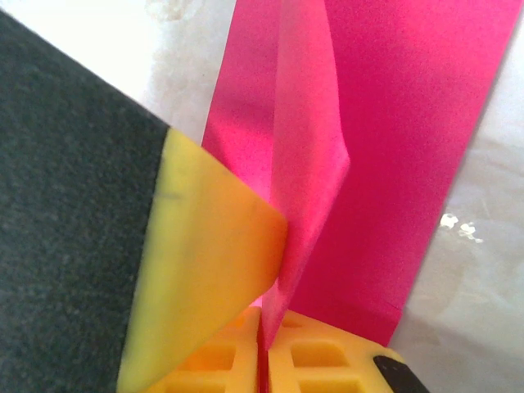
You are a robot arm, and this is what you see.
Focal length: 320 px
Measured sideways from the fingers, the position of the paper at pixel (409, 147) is 3.8 centimetres to the right.
